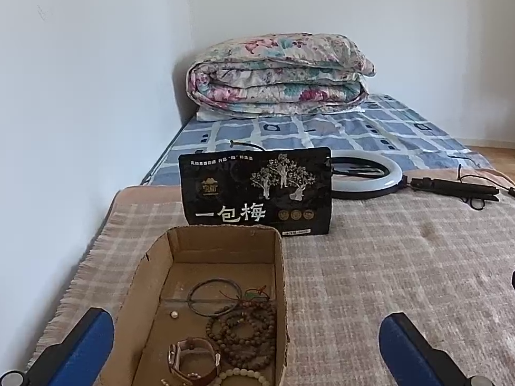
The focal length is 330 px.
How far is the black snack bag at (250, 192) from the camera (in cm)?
51.7
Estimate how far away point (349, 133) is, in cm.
102.0
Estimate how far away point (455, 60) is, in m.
1.432
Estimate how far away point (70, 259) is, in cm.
49.9
